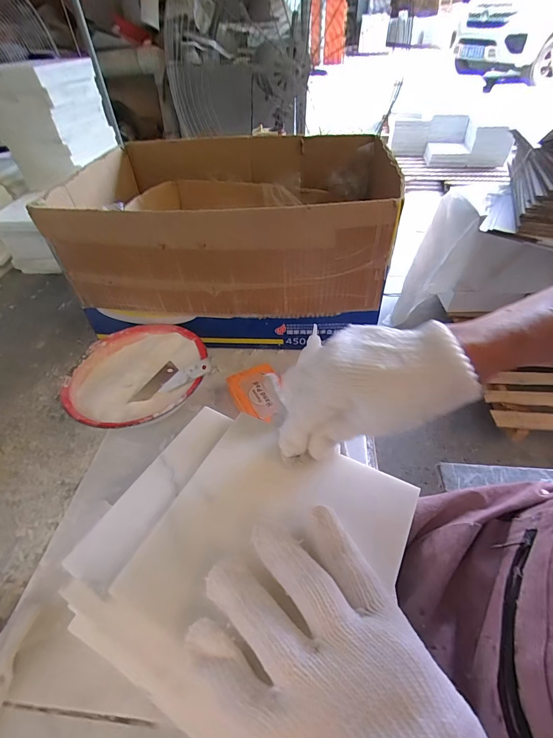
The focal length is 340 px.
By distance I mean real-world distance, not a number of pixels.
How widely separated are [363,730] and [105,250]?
45.1 centimetres

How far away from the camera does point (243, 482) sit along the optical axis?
10.06 inches

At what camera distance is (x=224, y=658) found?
176mm

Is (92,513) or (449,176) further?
(449,176)

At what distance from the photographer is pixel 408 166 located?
7.912 feet

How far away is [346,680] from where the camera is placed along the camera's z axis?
153mm

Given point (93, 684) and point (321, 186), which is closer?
point (93, 684)

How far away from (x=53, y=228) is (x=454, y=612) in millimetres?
583

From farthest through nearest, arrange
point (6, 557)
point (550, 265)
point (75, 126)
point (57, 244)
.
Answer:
point (550, 265), point (75, 126), point (57, 244), point (6, 557)

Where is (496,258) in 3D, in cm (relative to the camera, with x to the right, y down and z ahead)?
(82.3, -41.2, 128.9)

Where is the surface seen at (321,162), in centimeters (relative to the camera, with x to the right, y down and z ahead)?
(7.3, -33.3, 55.5)

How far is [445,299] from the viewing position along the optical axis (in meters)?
1.477

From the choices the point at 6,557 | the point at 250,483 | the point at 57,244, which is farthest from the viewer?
the point at 57,244

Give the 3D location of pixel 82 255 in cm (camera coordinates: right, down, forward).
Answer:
(-23.0, -13.5, 40.8)

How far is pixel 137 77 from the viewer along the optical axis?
6.517 feet

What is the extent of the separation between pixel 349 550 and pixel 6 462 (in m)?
0.413

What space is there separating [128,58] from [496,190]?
2021 millimetres

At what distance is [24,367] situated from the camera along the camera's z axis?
1.694 ft

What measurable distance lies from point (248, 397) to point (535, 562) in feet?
0.981

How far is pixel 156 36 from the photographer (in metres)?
1.827

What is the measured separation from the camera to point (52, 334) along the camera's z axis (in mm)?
571

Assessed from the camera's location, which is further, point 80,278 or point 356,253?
point 80,278

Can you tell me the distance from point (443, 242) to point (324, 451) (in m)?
1.515
